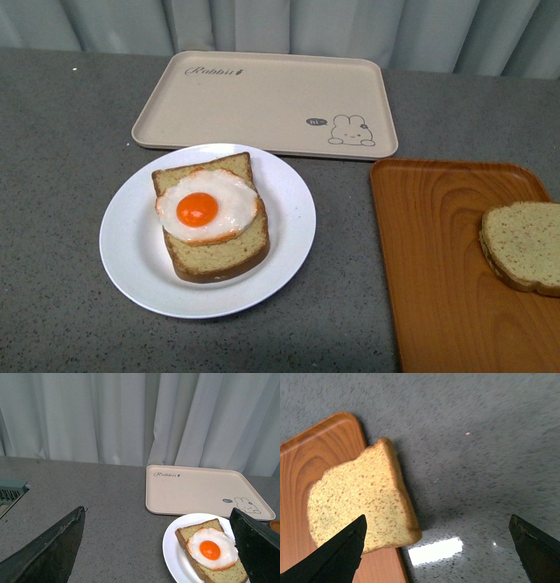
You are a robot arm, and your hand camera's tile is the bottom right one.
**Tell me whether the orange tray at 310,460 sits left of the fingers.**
Yes.

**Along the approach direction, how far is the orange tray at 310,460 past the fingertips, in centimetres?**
Approx. 15.3 cm.

